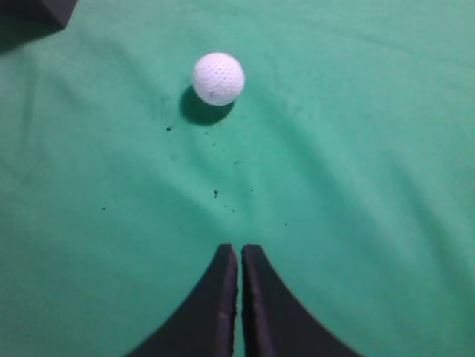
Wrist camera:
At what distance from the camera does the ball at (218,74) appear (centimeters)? The estimated depth of the ball at (218,74) from the camera is 26.7 centimeters.
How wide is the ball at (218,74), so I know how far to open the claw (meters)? The width of the ball at (218,74) is 0.038 meters.
